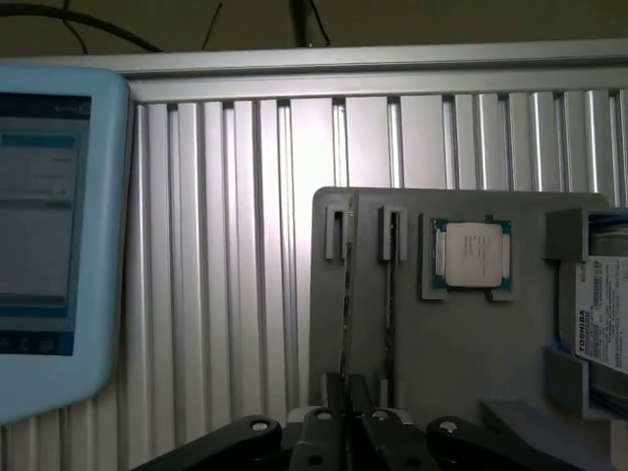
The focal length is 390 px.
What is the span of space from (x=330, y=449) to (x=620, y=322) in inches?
7.78

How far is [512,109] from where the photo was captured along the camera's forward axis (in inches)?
10.95

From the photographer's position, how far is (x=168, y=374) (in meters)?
0.27

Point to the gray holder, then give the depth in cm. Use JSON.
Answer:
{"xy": [462, 338], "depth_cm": 26.3}

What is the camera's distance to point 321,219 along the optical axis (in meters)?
0.27

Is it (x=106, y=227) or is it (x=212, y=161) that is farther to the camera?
(x=212, y=161)

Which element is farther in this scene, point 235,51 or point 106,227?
point 235,51

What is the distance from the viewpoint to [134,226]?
10.77 inches

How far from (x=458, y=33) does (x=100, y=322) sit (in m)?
1.30

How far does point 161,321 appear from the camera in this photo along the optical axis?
0.893 feet

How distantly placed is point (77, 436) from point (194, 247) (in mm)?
156

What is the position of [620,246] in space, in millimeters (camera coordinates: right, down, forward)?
(166, 4, 206)

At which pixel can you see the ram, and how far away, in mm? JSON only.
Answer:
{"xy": [344, 294], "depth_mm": 255}

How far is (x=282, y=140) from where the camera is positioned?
0.28 metres

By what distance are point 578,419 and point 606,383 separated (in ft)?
0.22

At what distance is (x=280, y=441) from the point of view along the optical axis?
3.95 inches

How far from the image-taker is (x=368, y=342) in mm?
262

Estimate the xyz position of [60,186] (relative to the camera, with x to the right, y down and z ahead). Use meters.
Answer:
(-0.161, -0.034, 0.243)
